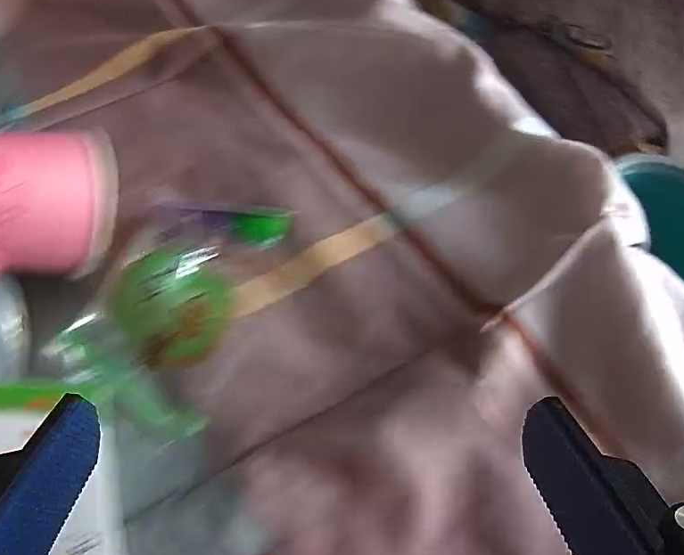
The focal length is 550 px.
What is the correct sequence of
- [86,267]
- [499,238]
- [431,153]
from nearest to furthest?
[86,267] → [499,238] → [431,153]

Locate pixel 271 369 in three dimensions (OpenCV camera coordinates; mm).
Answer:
(-31, 41, 239)

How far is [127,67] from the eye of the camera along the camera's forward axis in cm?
34.1

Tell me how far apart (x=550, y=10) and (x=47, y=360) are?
0.554 m

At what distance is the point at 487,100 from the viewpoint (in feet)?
1.027

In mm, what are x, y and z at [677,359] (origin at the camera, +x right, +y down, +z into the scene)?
(172, 43, 241)

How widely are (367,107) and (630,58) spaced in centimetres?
33.4

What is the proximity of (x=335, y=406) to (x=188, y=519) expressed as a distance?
0.079 m

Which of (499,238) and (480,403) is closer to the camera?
(480,403)

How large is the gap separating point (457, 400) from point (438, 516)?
0.165 ft

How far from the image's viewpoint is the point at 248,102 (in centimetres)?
33.5

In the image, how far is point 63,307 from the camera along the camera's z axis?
0.788 ft

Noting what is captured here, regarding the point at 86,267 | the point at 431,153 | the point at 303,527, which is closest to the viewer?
the point at 303,527

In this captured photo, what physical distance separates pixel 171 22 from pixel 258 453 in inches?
12.68

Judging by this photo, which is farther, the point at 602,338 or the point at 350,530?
the point at 602,338

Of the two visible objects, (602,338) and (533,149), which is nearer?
(602,338)

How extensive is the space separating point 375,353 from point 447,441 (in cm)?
5.3

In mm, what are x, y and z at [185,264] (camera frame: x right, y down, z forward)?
(-66, -5, 223)

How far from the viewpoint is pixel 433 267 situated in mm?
277

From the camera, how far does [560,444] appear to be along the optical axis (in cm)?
9.6

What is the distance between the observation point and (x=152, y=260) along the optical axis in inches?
8.70

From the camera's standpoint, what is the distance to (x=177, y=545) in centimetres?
18.5

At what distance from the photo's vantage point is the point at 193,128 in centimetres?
31.7
